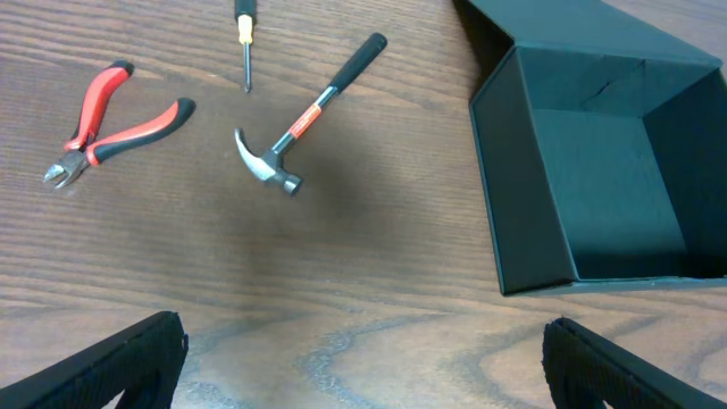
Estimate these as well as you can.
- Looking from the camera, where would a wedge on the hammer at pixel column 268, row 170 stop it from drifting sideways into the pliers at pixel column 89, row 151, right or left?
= left
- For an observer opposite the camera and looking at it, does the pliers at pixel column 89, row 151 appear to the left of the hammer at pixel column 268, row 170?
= no
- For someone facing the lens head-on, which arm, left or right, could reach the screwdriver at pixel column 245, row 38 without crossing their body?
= right
